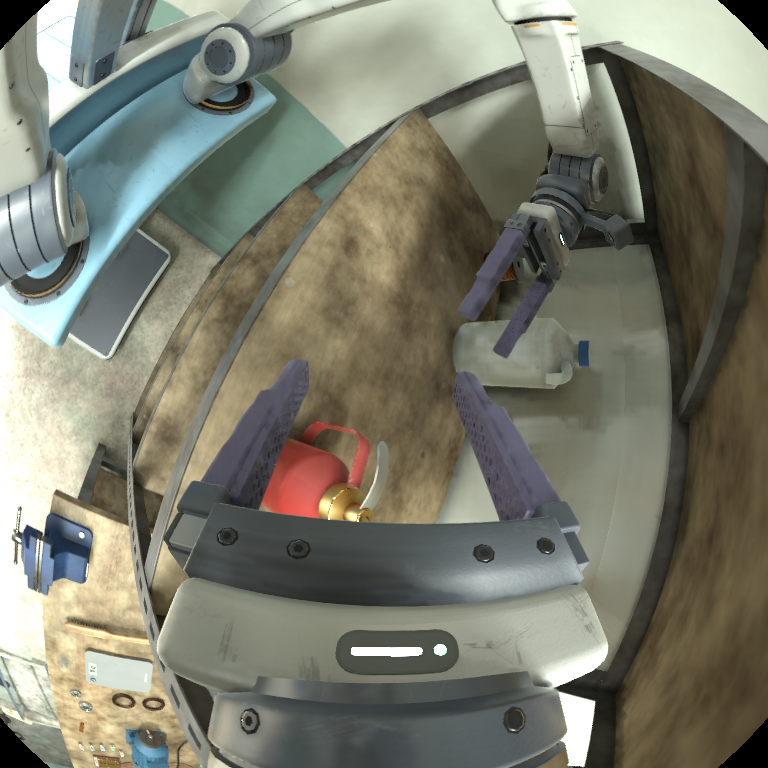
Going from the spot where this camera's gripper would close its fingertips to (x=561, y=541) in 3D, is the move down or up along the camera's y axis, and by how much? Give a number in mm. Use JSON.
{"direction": "down", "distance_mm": 38}

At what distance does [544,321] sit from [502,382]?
0.12m

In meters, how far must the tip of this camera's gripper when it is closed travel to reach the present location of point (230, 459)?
0.10

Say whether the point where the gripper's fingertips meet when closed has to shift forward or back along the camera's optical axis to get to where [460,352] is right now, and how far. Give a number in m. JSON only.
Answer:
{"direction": "forward", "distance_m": 0.339}

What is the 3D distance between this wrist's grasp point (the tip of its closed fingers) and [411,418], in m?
0.29

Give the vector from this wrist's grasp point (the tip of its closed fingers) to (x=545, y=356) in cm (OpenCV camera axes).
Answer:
(23.7, -3.8, 23.7)

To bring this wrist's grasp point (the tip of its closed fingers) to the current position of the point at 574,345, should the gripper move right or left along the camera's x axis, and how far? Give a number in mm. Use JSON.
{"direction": "right", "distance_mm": 297}

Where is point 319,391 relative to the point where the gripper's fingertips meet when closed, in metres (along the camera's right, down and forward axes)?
(-0.070, 0.011, 0.164)

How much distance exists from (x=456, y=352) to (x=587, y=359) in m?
0.22

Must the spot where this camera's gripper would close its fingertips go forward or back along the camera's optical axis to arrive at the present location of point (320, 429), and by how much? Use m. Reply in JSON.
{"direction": "forward", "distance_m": 0.132}

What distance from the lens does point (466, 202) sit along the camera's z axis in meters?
0.57

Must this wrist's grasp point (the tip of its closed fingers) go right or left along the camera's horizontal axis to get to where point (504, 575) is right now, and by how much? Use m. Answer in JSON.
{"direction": "right", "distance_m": 0.024}

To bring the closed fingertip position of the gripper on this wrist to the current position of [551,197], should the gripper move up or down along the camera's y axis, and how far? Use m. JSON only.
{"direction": "up", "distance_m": 0.192}

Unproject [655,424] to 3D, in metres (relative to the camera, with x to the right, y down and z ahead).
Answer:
(0.434, 0.065, 0.352)

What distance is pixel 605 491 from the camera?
0.37 meters

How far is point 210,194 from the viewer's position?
37.54 inches

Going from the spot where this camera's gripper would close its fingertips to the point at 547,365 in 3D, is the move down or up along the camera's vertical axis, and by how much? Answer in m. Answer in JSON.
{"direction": "up", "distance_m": 0.025}

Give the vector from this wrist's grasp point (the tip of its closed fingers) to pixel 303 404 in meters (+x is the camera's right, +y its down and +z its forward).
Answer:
(-0.085, 0.024, 0.150)

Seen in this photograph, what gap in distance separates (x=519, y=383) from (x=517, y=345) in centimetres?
6.6

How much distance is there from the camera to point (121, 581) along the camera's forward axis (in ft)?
1.49
